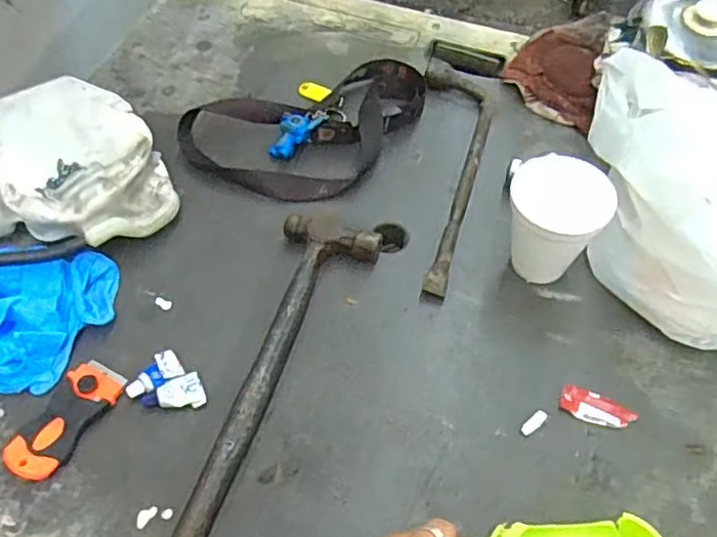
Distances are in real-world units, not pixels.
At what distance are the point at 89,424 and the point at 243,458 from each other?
12.2 cm

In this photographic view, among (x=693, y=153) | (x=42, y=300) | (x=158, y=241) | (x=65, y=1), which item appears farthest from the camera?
(x=65, y=1)

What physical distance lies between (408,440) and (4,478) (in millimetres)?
298

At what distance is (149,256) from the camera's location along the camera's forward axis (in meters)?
0.572

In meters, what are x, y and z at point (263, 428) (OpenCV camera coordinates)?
(-0.072, 0.122, 0.477)

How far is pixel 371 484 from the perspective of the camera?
455mm

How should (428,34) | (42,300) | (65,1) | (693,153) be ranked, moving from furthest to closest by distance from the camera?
(65,1) > (428,34) > (42,300) > (693,153)

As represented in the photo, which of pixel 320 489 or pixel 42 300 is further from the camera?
pixel 42 300

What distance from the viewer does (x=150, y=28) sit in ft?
2.520

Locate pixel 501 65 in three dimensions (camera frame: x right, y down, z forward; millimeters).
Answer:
(167, -237, 732)

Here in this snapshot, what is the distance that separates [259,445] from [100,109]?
13.88 inches

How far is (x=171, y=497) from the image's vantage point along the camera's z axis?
44.8cm

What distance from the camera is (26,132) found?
1.836ft

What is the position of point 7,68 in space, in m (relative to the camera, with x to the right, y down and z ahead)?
(-0.589, -0.336, 1.054)

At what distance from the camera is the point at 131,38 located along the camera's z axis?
761 mm

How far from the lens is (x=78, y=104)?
588 millimetres

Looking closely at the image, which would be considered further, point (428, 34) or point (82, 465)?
point (428, 34)

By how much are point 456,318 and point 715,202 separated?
210mm

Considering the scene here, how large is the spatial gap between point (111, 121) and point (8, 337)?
0.222m

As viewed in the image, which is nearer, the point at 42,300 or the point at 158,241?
the point at 42,300

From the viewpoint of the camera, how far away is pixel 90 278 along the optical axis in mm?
545

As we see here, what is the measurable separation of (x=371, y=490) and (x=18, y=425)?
27.7 cm

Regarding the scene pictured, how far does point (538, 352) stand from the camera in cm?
51.1
